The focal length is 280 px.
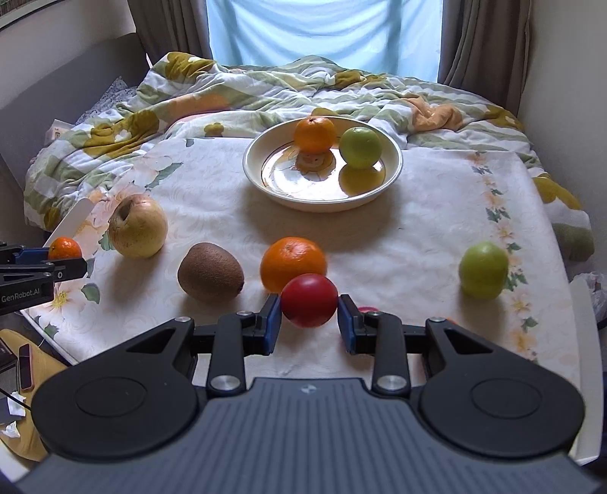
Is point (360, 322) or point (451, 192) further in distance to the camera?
point (451, 192)

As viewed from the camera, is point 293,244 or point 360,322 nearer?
point 360,322

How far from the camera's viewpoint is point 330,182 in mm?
335

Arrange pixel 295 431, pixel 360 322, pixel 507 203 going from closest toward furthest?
pixel 295 431
pixel 360 322
pixel 507 203

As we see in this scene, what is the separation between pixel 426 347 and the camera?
0.274 feet

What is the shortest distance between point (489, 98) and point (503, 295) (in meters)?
1.339

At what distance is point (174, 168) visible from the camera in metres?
0.393

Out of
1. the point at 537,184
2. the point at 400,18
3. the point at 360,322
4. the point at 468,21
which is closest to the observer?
the point at 360,322

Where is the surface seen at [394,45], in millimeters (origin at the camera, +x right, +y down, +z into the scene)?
(456, -978, 1184)

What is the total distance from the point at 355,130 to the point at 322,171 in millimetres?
67

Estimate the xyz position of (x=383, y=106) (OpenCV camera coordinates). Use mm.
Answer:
(253, -419, 847)

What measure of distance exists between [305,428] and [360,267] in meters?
0.222

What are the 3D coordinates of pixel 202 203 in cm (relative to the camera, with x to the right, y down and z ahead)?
(-12.8, -3.6, 33.1)

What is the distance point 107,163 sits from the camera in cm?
76.0

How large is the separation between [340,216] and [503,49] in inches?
52.79

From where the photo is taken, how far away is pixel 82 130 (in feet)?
2.411

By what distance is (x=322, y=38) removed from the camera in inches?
48.96

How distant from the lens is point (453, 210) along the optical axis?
0.302 metres

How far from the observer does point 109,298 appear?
24.5cm

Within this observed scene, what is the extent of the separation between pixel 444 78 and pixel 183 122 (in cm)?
122.8

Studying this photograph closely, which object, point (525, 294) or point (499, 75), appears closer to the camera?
point (525, 294)

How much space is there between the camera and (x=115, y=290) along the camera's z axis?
0.253 m

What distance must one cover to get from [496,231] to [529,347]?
14.2 centimetres
